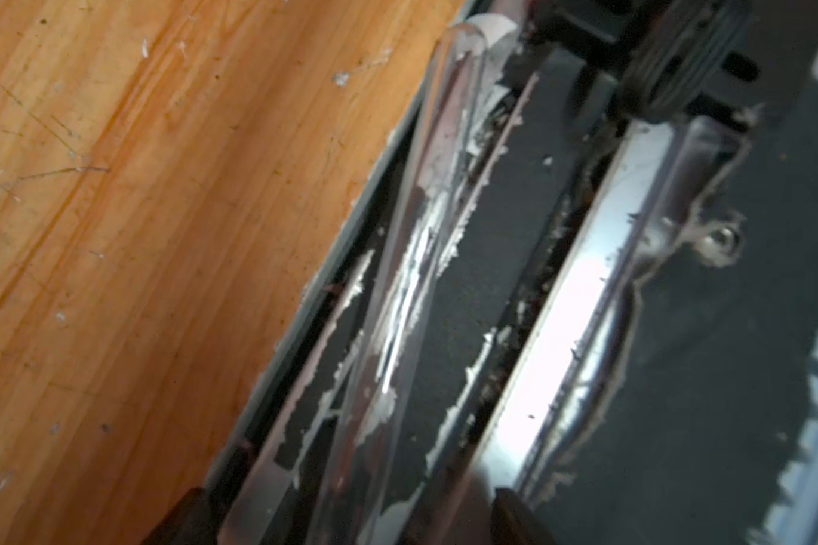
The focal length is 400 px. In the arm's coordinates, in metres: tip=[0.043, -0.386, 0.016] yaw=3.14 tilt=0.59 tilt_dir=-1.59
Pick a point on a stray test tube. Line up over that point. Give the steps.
Stray test tube: at (417, 234)
Where the gripper would land: (353, 500)
Offset right in the image ≈ 0.017 m
Offset up in the image ≈ 0.063 m
Image right, in the arm's axes = (cos(yaw), sin(yaw)) = (cos(3.14), sin(3.14)) = (-1.000, 0.002)
Image up, in the arm's axes = (-sin(yaw), cos(yaw)) = (-0.002, -1.000)
Move = offset right × image right + offset up × image up = 0.017 × (-1.000, 0.002) + 0.063 × (-0.002, -1.000) = (-0.017, -0.063) m
Target = tip + move = (0.043, -0.386) + (-0.017, -0.063) = (0.026, -0.449) m
Distance to move = √((-0.017)² + (-0.063)²) = 0.065 m
Lined up before the move (within 0.02 m)? 0.065 ≥ 0.02, so no
